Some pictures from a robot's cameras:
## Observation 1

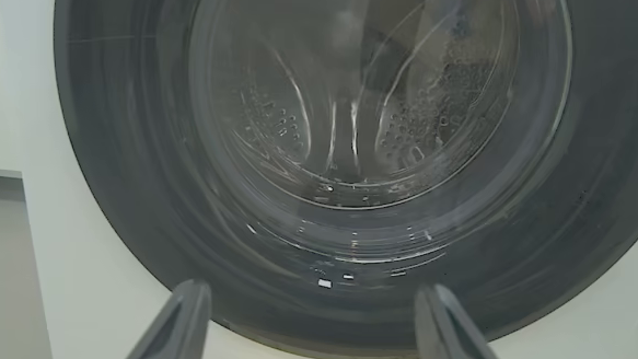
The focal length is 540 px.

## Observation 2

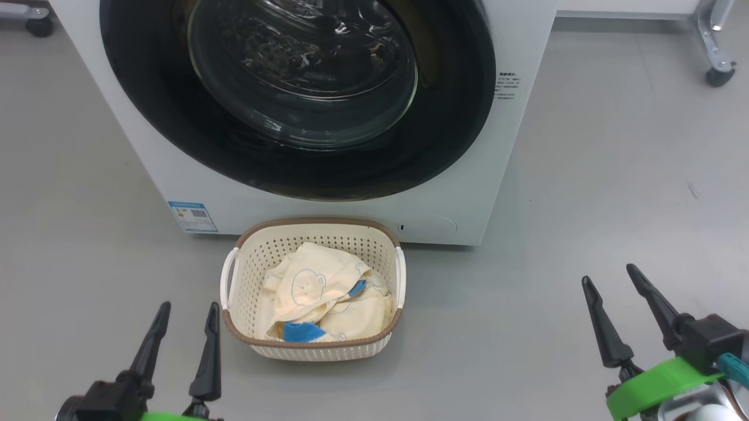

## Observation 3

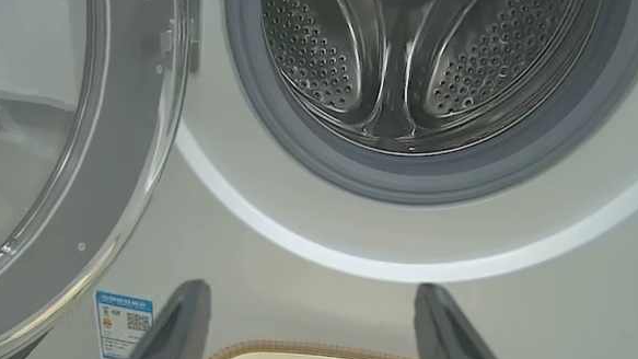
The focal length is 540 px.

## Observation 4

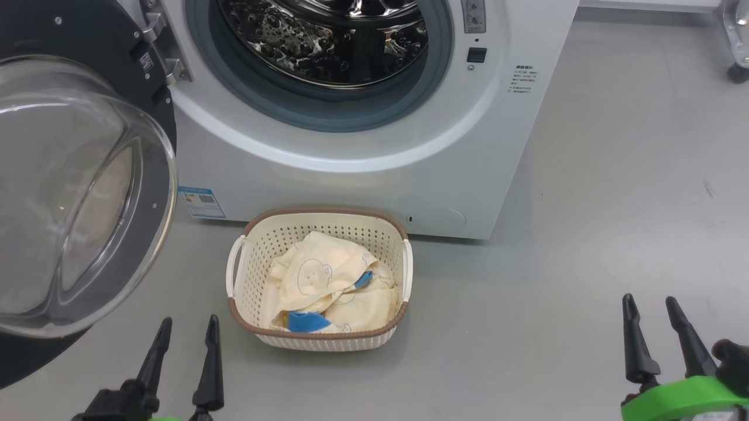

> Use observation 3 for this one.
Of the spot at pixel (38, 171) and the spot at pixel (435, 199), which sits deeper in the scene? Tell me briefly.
the spot at pixel (435, 199)
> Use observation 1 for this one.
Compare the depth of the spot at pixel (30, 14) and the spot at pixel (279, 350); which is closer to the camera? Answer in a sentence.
The spot at pixel (30, 14) is closest.
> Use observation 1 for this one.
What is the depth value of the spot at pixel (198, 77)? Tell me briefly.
16.8 inches, roughly.
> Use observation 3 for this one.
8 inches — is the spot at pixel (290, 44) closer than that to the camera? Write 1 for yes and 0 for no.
0
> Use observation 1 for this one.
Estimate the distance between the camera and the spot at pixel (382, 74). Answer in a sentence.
I'd estimate 18.4 inches.
